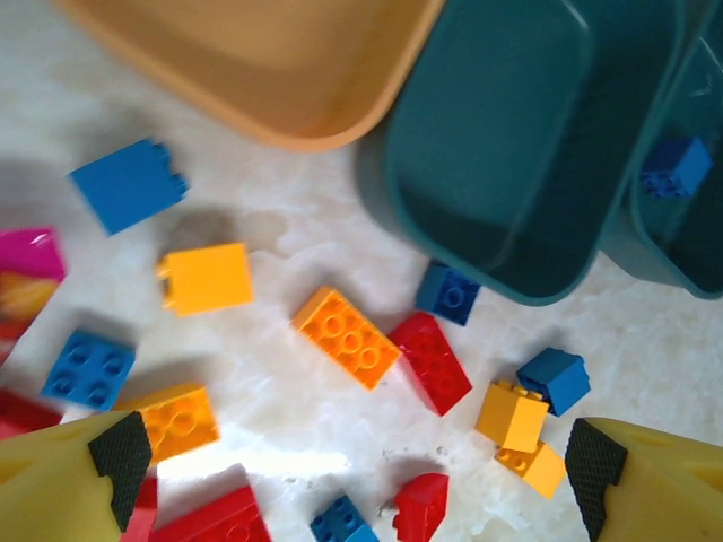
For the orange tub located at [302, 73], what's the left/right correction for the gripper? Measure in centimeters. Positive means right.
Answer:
-3.3
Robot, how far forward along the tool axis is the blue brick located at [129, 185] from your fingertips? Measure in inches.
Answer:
5.1
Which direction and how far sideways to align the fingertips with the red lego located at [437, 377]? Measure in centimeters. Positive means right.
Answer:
5.4
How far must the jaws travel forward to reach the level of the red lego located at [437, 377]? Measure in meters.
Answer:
0.168
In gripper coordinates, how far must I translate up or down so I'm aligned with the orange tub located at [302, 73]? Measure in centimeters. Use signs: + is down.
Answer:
-6.4
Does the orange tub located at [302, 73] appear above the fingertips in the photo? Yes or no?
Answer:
yes
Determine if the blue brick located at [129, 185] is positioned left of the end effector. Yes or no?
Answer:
yes
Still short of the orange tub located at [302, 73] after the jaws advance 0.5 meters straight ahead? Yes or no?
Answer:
no
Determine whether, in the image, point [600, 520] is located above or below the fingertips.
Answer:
below
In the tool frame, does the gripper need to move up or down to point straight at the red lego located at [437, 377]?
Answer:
down
